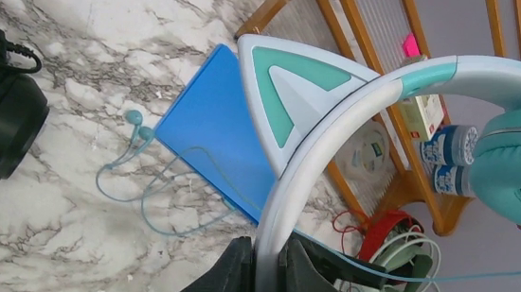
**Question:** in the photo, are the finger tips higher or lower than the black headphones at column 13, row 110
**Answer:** lower

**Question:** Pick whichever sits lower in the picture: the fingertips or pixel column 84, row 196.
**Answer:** the fingertips

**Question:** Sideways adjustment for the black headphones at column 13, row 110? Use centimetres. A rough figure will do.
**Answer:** 19 centimetres to the left

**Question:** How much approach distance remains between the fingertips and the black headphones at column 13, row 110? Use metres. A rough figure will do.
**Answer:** approximately 0.14 metres

